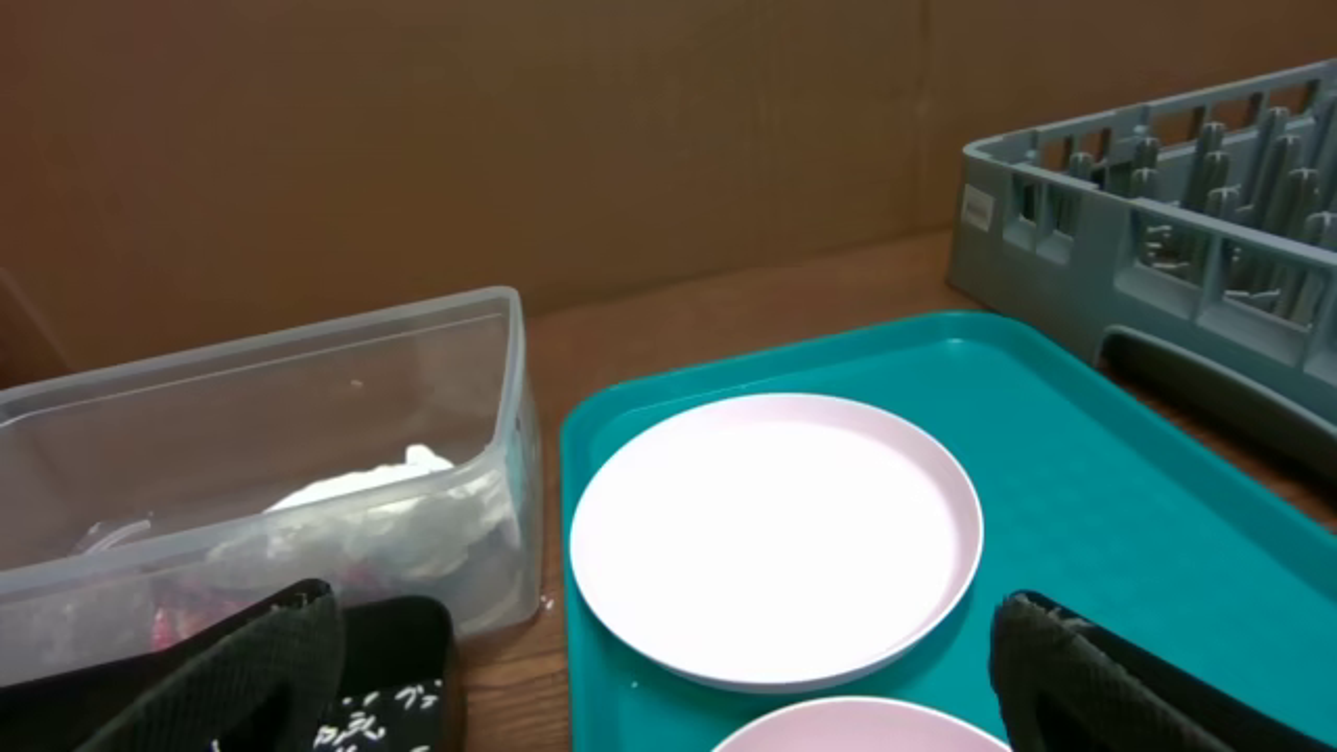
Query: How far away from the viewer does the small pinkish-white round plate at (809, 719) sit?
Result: About 7.9 in
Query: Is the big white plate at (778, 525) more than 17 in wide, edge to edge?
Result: No
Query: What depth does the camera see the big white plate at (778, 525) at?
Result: About 13.0 in
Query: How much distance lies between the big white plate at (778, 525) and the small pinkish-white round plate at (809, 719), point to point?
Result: About 5.3 in
